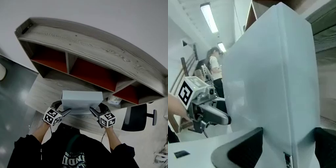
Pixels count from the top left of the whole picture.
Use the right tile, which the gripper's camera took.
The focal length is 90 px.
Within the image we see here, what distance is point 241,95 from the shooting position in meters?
0.150

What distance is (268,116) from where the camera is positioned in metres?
0.101

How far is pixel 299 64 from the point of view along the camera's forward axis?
0.080 m

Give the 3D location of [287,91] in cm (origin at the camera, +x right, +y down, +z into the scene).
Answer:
(3.1, 0.7, 7.7)

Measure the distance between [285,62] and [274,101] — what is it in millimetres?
42

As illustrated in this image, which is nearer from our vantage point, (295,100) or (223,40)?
(295,100)

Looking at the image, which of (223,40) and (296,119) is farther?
(223,40)

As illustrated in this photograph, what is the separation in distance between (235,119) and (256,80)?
0.359 feet

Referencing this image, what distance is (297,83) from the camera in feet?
0.260

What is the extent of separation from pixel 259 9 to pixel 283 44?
330 mm

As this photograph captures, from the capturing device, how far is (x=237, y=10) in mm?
1417

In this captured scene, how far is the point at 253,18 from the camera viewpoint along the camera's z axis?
0.430 m

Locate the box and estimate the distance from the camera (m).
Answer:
(274,92), 0.091 m

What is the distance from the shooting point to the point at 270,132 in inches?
3.96

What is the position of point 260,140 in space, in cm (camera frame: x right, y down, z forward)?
(0.6, 6.9, 10.4)

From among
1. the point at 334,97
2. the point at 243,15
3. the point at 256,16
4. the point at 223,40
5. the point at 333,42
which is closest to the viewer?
the point at 333,42

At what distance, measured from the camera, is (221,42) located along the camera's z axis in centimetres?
391.0

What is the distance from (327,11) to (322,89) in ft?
0.897
